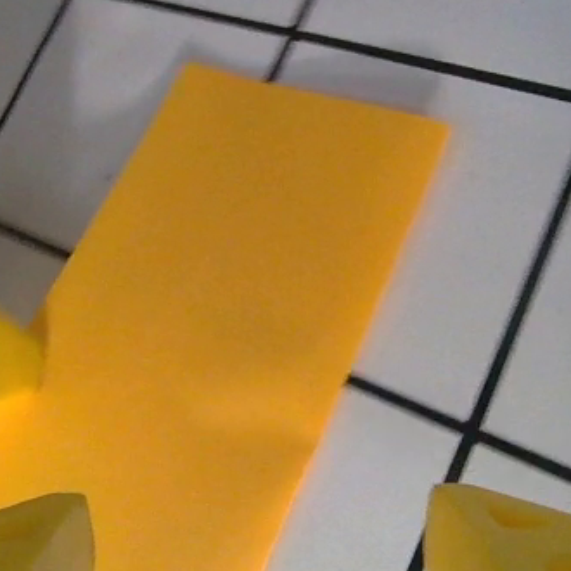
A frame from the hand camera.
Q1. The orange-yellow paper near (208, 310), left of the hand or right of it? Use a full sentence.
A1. Measured against the claw, the orange-yellow paper near (208, 310) lies left.

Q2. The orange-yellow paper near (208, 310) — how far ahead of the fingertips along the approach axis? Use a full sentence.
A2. Measured along the approach axis, the fingertips are short of the orange-yellow paper near (208, 310) by 11.8 centimeters.

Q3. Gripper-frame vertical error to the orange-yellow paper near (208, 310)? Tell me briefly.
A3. The gripper should go 3.3 centimeters down.

